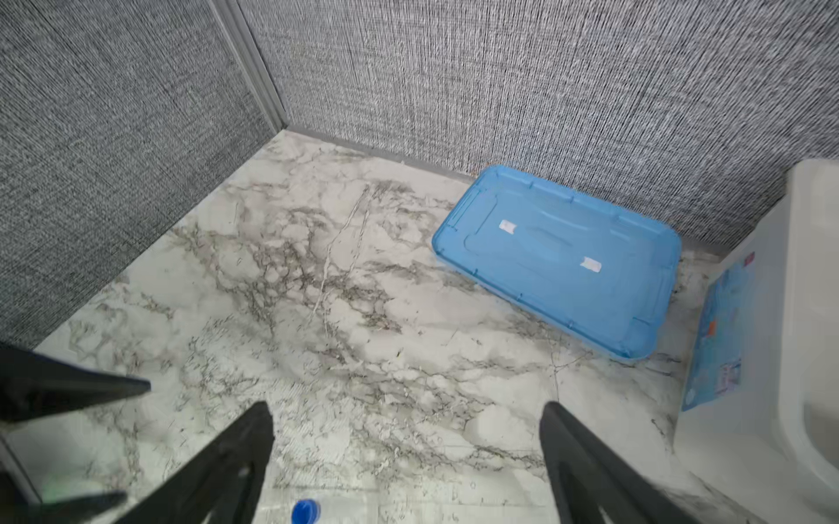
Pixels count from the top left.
After flipping this image so left swaps with right, is the white bin at <756, 442> on the left or right? Left
If someone wants the gripper to back off from the blue cap at <304, 505>, which way, left or right, should they move it in the camera's view? Right
To bring the blue cap at <304, 505> and the gripper together by moving only the gripper, which way should it go in the camera view: left or right? Left
